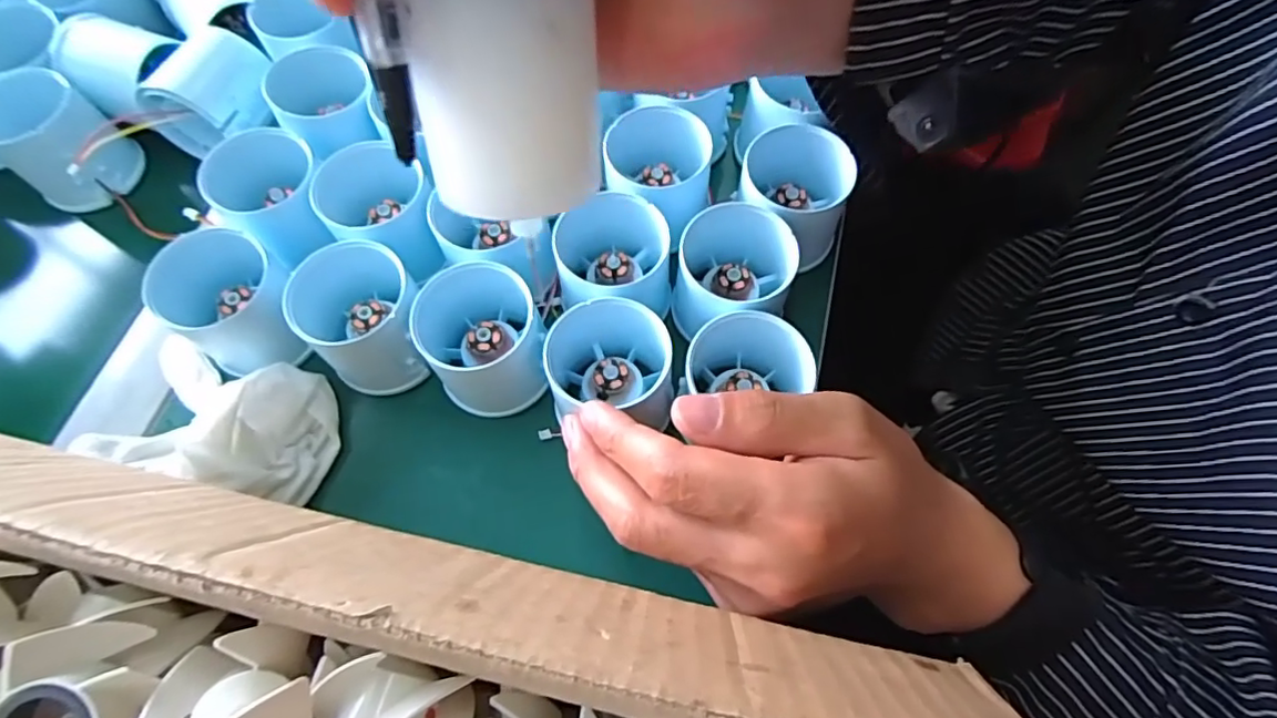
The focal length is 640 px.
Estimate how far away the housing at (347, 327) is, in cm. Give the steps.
Endpoints: (360, 240), (360, 393)
Physical span ≈ 6.9 cm
Span in pixels = 393 - 240 = 153 px
Depth = focal length · physical span / span in pixels = 640 · 6.9 / 153 = 28.9 cm
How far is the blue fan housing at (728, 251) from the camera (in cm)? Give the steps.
Endpoints: (775, 213), (685, 339)
Physical span ≈ 7.1 cm
Span in pixels = √((775 - 685)² + (339 - 213)²) = 155 px
Depth = focal length · physical span / span in pixels = 640 · 7.1 / 155 = 29.3 cm
